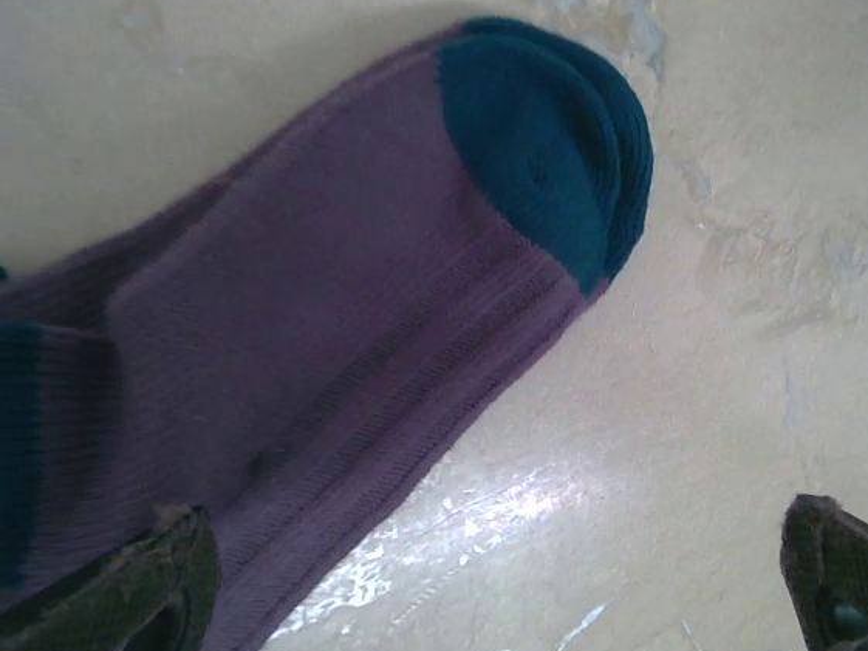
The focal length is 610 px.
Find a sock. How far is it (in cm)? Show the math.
Location: (266, 357)
Edges: (173, 207), (434, 462)
Size in the image = sqrt((434 - 173)**2 + (462 - 207)**2) = 365 px
Physical size ~ 7.9 cm
Distance from the camera = focal length * physical size / size in the image = 610 * 7.9 / 365 = 13.2 cm
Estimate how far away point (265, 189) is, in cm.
12.3
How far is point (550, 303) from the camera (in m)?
0.149
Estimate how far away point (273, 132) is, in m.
0.127
